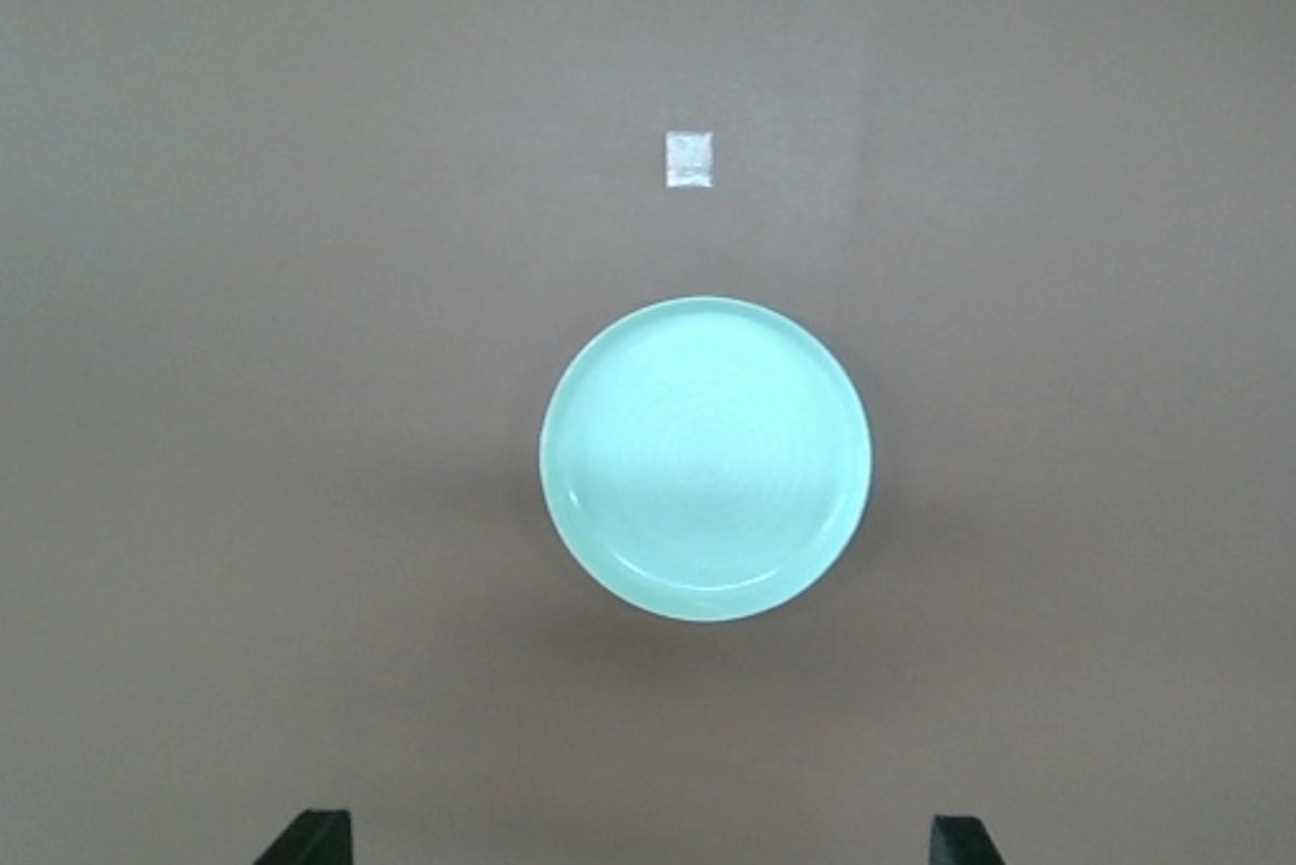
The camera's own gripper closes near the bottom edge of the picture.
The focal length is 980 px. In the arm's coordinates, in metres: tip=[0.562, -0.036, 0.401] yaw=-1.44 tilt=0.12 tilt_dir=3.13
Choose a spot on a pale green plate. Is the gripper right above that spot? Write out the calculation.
Pale green plate: pixel (707, 442)
Going straight down, the gripper lands at: (699, 433)
Gap right in the image: about 0.004 m
Gap up in the image: about -0.005 m
Image right, in the arm's axes = (cos(yaw), sin(yaw)) = (cos(-1.44), sin(-1.44)) = (0.130, -0.991)
Image up, in the arm's axes = (-sin(yaw), cos(yaw)) = (0.991, 0.130)
Move = gap right * image right + gap up * image up = 0.004 * (0.130, -0.991) + (-0.005) * (0.991, 0.130) = (-0.004, -0.005) m
Goal = tip + move = (0.562, -0.036) + (-0.004, -0.005) = (0.558, -0.041) m
Distance to move = sqrt((-0.004)^2 + (-0.005)^2) = 0.006 m
Lined up (within 0.02 m)? 0.006 < 0.02, so yes
